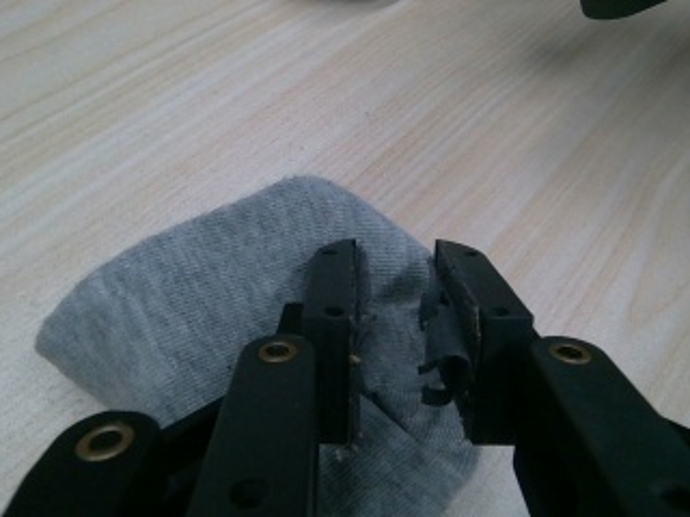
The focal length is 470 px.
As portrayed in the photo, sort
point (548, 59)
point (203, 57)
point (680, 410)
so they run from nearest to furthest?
point (680, 410)
point (203, 57)
point (548, 59)

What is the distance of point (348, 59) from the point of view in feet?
0.52

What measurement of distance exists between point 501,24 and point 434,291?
13.6 centimetres

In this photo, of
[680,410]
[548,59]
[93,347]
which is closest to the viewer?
[93,347]

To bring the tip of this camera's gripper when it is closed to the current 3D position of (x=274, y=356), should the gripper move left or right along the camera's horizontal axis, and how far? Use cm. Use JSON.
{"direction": "left", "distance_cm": 2.2}

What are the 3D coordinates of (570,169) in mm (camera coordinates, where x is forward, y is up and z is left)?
(149, 29, -73)

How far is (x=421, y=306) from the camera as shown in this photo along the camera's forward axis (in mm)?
92

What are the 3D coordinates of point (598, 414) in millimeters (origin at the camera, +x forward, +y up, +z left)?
(55, -19, -30)

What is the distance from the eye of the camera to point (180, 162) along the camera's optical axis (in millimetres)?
131

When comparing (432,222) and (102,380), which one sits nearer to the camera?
(102,380)

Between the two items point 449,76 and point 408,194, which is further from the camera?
point 449,76

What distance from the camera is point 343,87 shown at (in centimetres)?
15.2

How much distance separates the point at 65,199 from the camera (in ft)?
0.40

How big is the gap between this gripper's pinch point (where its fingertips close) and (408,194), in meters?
0.04

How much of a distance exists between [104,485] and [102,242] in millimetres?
81

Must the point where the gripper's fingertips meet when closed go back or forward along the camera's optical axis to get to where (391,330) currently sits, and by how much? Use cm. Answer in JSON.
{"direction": "back", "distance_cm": 2.2}

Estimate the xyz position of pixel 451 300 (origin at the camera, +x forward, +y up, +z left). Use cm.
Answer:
(8.6, -0.8, -2.0)

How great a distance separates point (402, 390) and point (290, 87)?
10.5 centimetres

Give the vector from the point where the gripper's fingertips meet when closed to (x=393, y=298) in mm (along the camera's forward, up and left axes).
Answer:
(-17, -1, 2)

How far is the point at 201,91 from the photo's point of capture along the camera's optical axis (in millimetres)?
144

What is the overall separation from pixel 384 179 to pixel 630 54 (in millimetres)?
123

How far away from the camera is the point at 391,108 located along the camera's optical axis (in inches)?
5.93

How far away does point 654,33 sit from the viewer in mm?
188

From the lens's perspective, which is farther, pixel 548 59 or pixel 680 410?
pixel 548 59

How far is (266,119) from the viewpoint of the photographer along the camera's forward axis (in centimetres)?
14.2

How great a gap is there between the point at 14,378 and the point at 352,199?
0.270 feet

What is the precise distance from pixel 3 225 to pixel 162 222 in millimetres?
38
